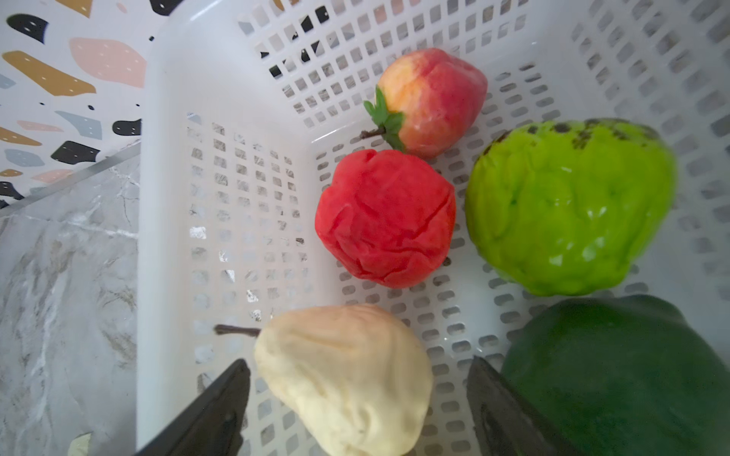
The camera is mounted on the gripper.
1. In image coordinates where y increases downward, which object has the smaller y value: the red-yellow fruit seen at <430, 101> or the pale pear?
The red-yellow fruit.
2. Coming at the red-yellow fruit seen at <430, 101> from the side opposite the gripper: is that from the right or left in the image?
Right.
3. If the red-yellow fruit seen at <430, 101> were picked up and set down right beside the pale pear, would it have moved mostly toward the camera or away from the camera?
Toward the camera.
